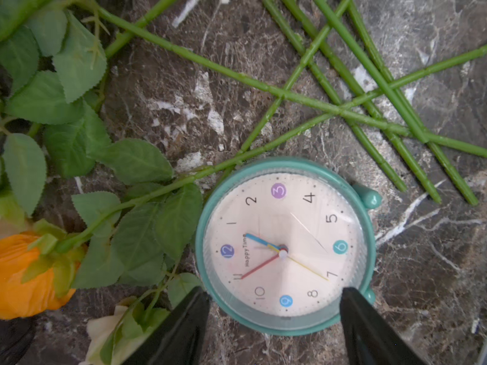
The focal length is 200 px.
The answer for where the teal clock at (x=285, y=245) is vertically in the image relative to the thin green flower stem at (x=373, y=52) is down.
Sideways direction for the thin green flower stem at (x=373, y=52) to reach alignment with the gripper, in image terms: left.
The photo shows the thin green flower stem at (x=373, y=52), relative to the teal clock at (x=285, y=245), on the right.
